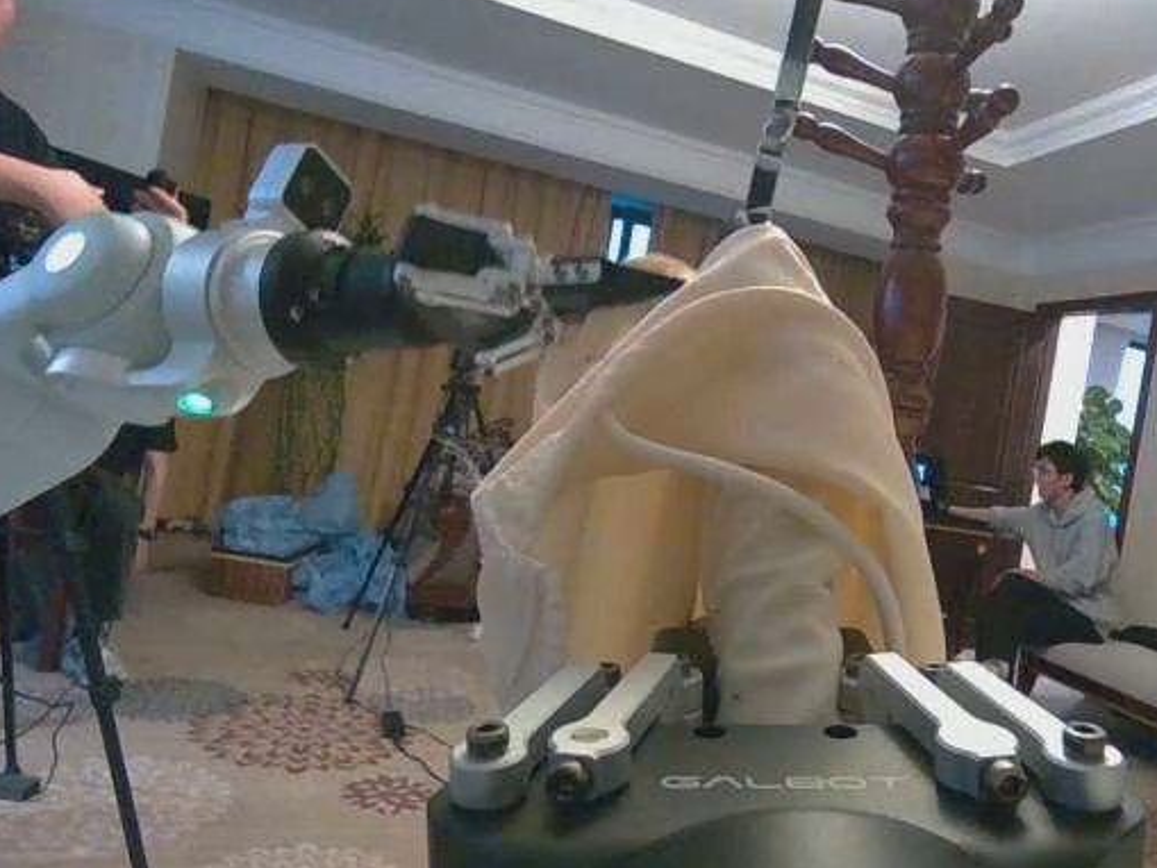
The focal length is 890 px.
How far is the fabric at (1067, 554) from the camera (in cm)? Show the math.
True size ≈ 39.6 cm
Edges: (1039, 579), (1109, 518)
Apparent size = √((1109 - 1039)² + (579 - 518)²) = 93 px
Depth = focal length · true size / apparent size = 890 · 39.6 / 93 = 379.0 cm
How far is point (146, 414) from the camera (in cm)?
44.6
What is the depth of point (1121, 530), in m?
4.521
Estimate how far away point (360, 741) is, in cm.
244.8
